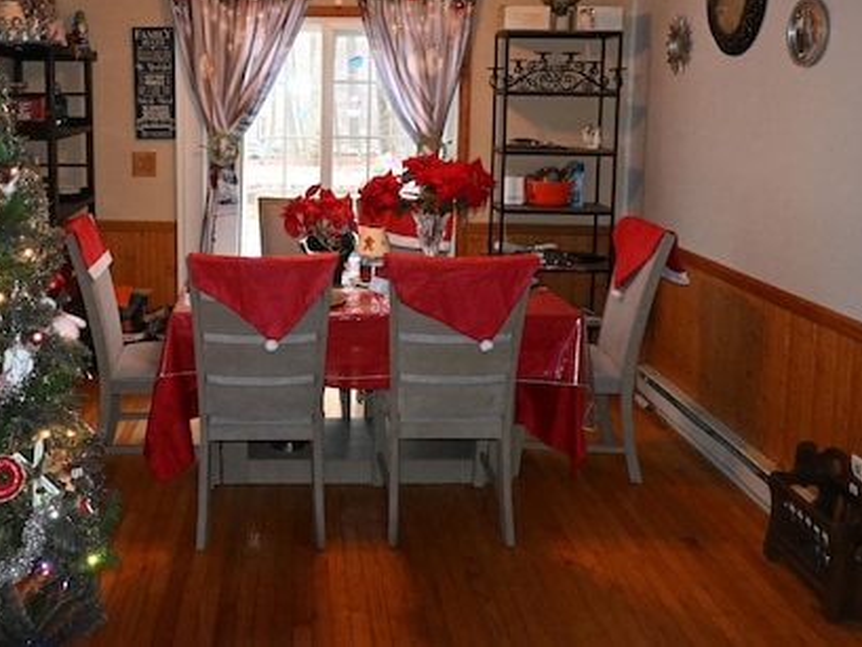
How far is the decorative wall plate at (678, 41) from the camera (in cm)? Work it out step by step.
Endpoints: (678, 15), (678, 73)
True size ≈ 30.2 cm
Apparent size = 73 - 15 = 58 px
Focal length ≈ 960 px
Distance from the camera = focal length × true size / apparent size = 960 × 30.2 / 58 = 499.9 cm
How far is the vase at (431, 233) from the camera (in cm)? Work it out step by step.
Endpoints: (431, 212), (431, 256)
True size ≈ 17.7 cm
Apparent size = 256 - 212 = 44 px
Distance from the camera = focal length × true size / apparent size = 960 × 17.7 / 44 = 386.2 cm
